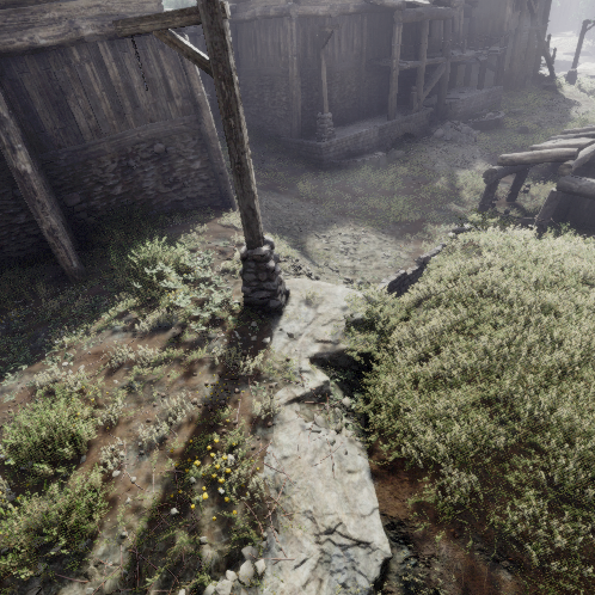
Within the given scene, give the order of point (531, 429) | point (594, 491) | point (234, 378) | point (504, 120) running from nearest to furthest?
point (594, 491) < point (531, 429) < point (234, 378) < point (504, 120)

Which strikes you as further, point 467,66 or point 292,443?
point 467,66

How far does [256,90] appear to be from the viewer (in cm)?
2067

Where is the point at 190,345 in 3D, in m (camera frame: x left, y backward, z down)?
(1.83, -6.49, 0.82)

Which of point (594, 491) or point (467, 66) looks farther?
point (467, 66)

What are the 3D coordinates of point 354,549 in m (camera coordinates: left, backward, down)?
(-0.58, -4.04, 2.60)

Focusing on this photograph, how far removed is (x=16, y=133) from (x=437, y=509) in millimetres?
9332

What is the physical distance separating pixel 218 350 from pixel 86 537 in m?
2.98

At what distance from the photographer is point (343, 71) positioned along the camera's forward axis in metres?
20.2

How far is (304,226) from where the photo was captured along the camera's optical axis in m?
14.7

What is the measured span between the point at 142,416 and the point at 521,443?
477cm

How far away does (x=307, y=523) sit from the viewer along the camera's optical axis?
417 centimetres

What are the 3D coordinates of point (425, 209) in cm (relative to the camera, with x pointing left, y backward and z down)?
(-539, -1619, -372)

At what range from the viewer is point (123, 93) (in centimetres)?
968

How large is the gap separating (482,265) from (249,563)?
5.80m

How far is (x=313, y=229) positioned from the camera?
1459cm

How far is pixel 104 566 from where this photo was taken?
3.84 metres

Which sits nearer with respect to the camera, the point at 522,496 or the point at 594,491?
the point at 594,491

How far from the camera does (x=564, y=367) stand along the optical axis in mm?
4810

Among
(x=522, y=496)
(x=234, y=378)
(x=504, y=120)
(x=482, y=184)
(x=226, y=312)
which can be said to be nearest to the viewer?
(x=522, y=496)

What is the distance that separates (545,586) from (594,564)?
0.48 meters

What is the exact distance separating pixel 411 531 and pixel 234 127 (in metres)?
5.61

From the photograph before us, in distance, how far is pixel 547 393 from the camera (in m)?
4.58
